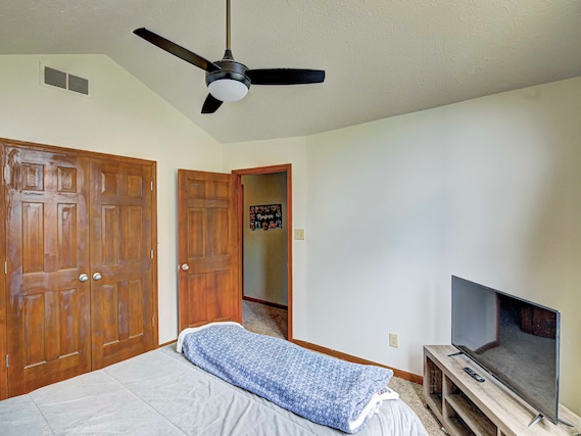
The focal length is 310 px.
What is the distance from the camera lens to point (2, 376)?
219 centimetres

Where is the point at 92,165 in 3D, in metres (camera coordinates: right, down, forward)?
(-1.76, -0.46, 2.68)

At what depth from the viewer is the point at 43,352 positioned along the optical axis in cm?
240

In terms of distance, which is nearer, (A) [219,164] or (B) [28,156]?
(B) [28,156]

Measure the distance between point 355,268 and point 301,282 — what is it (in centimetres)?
68

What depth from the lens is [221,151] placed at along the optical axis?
153 inches

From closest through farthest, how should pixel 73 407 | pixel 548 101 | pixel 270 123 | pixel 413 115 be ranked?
pixel 73 407, pixel 548 101, pixel 413 115, pixel 270 123

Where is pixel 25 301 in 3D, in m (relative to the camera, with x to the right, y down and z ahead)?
(-2.04, 0.64, 2.31)

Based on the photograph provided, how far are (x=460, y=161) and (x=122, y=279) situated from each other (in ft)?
10.2

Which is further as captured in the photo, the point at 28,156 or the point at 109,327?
the point at 109,327

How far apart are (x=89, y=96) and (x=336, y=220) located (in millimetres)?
2541

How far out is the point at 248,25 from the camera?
6.93ft

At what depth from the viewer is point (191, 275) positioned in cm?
338

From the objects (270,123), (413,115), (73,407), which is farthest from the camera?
(270,123)

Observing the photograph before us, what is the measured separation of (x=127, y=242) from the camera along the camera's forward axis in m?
2.93

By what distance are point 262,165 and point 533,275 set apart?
2.63 meters

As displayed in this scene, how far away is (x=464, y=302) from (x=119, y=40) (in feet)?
10.9

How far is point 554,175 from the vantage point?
207 centimetres

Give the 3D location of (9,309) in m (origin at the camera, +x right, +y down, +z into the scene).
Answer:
(-2.09, 0.68, 2.23)

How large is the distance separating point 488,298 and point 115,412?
2.09 meters

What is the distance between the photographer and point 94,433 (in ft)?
3.75

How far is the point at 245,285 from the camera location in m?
5.39
